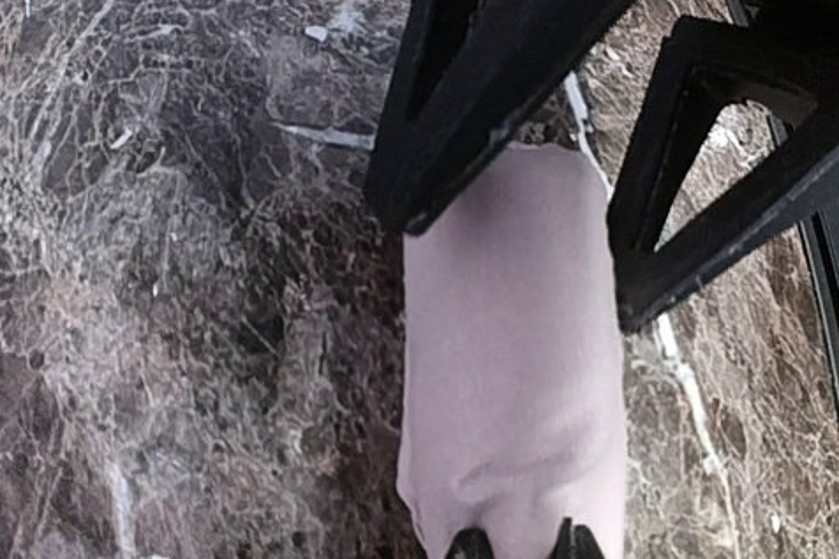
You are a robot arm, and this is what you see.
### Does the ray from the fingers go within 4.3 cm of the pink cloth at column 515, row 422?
Yes

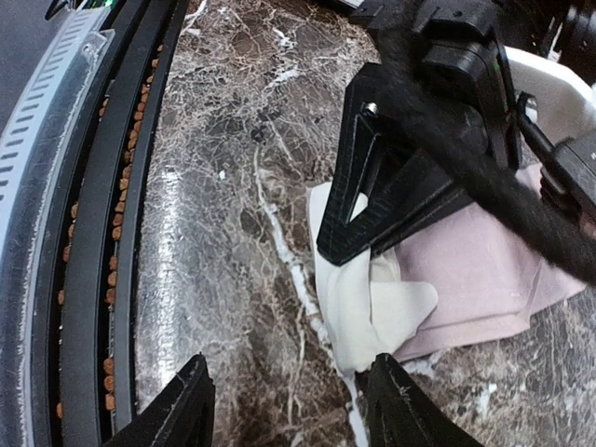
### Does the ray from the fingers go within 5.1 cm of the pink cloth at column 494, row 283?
No

